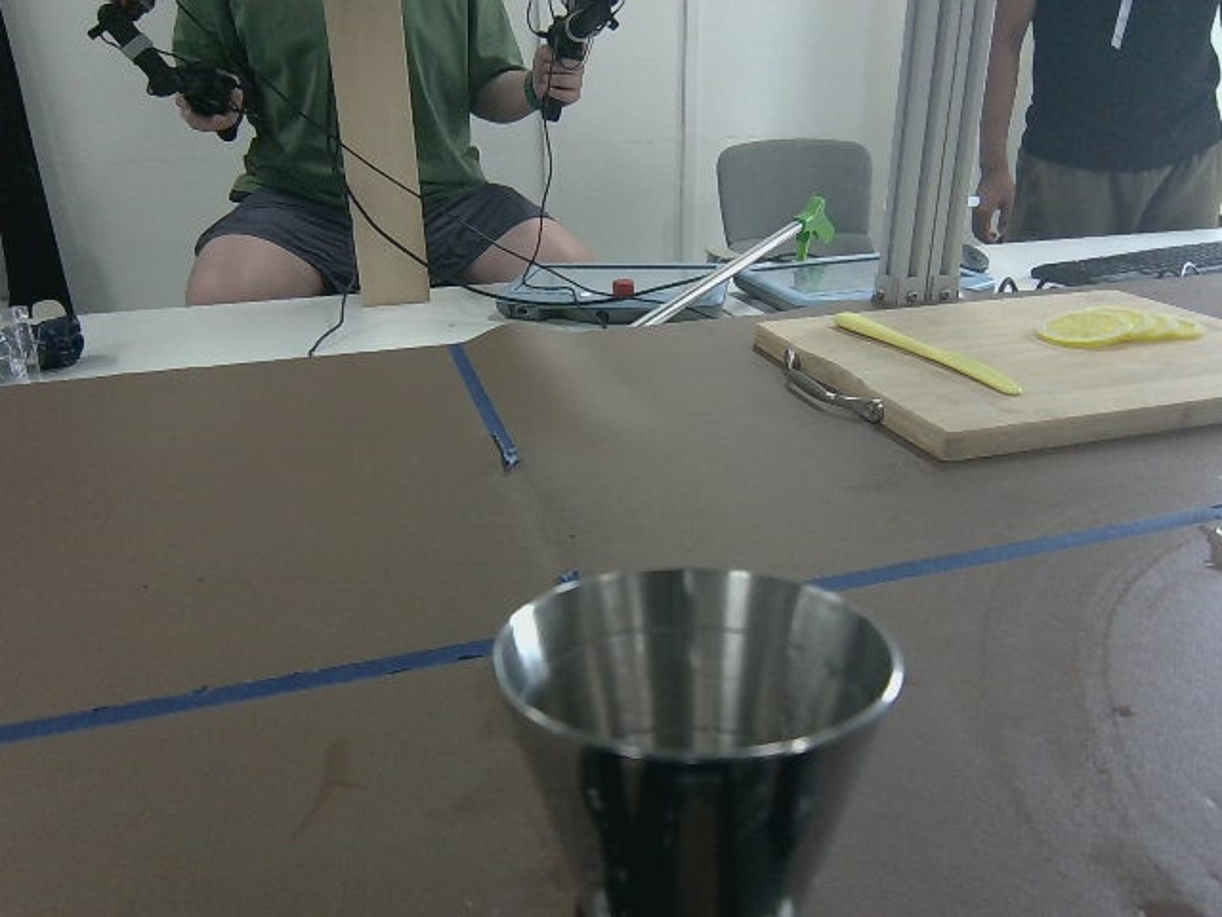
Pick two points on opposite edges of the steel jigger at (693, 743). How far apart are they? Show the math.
True size ≈ 7.0 cm
Edge pixels: (522, 743), (867, 743)
Size in pixels = 867 - 522 = 345 px
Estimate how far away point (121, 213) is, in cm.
218.7
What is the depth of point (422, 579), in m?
0.360
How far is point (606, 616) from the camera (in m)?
0.222
